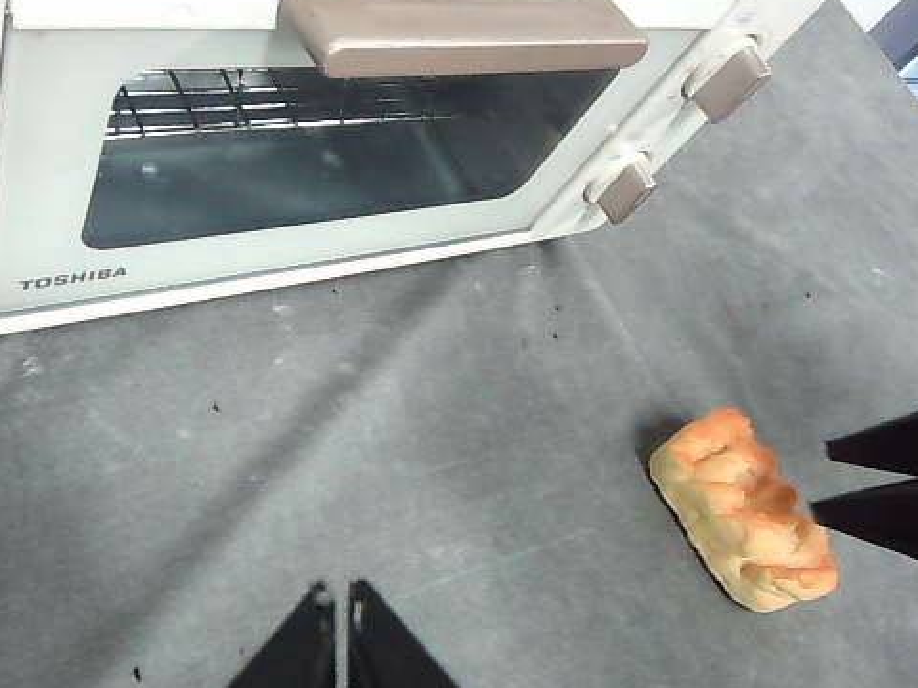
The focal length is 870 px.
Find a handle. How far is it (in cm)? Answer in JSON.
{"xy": [356, 35], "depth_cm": 23.7}
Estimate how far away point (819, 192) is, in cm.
71.5
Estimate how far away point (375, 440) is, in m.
0.41
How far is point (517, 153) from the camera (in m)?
0.43
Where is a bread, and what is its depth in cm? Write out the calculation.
Location: (764, 551)
Opposite edges: (685, 426), (798, 599)
Size in the image = √((798 - 685)² + (599 - 426)²) = 207 px
Real size ≈ 10.0 cm
Depth = focal length · real size / size in the image = 870 · 10.0 / 207 = 42.0 cm
